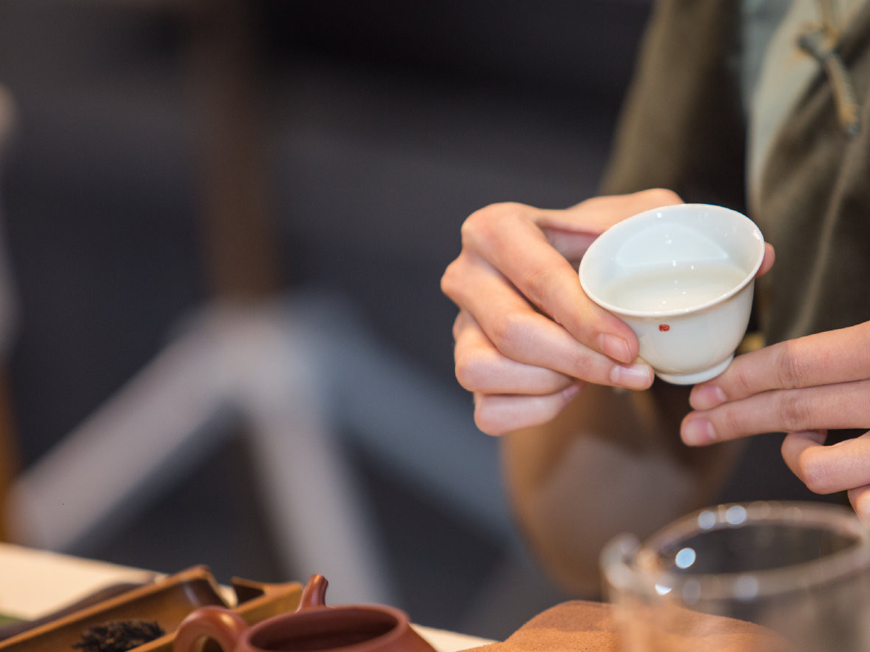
How far are the teapot handle @ x=194, y=650 and the white porcelain teacup @ x=679, y=283 from each other?
21.0 cm
Where along the depth axis is the teapot handle @ x=194, y=650, counting from the camera?
42.4 cm
Let me know the depth of the white porcelain teacup @ x=679, y=283.
50.4 cm
Estimate the camera's range to the cup rim @ x=733, y=579.
33.5 cm
The cup rim @ x=733, y=579 and pixel x=684, y=259: distance?
19.3 cm
Guess how far pixel x=678, y=618 is from the lens.
34.8 cm
